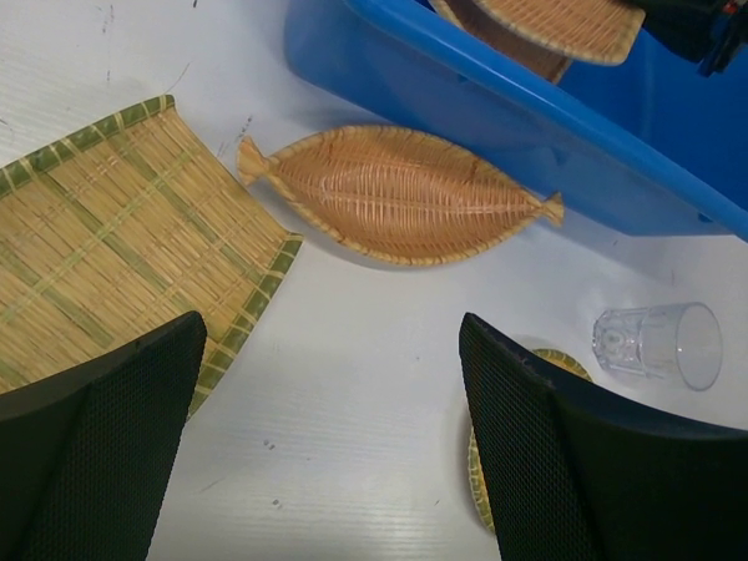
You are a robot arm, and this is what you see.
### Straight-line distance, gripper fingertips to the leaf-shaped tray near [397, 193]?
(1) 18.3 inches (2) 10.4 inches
2

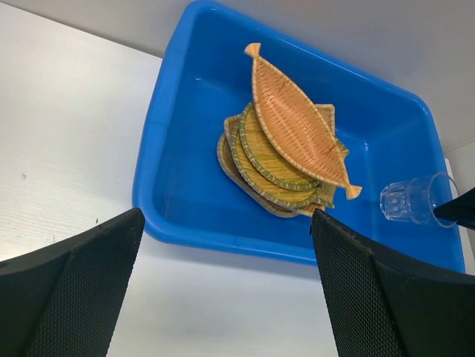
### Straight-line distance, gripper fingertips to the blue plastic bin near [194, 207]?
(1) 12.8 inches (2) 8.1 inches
1

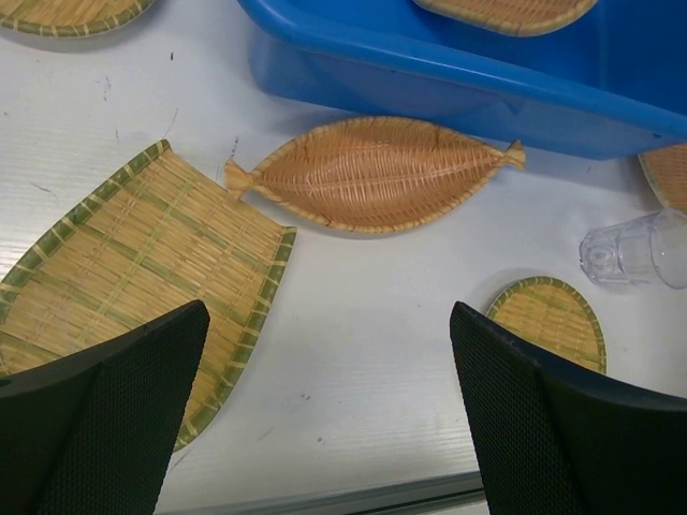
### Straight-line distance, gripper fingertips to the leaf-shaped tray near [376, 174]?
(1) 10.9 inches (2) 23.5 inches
1

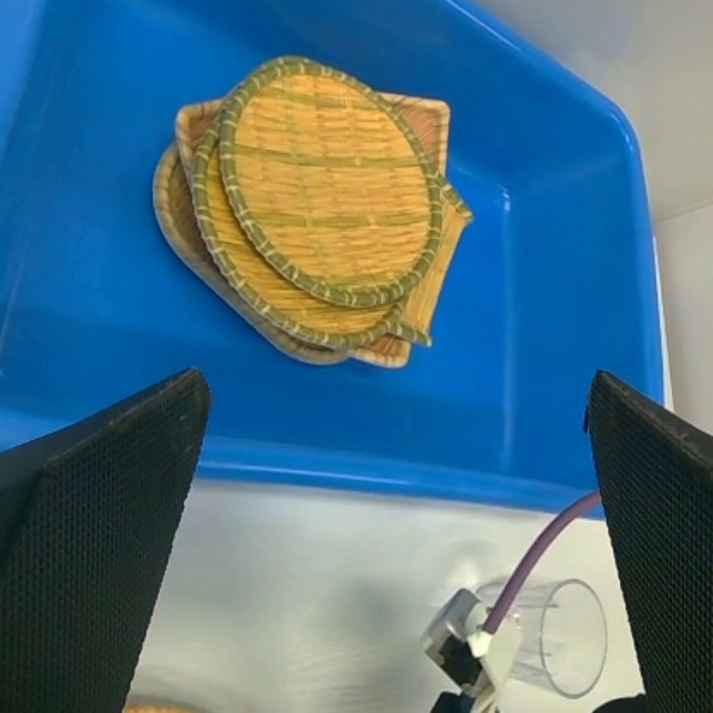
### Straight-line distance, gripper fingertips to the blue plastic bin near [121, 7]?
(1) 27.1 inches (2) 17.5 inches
2

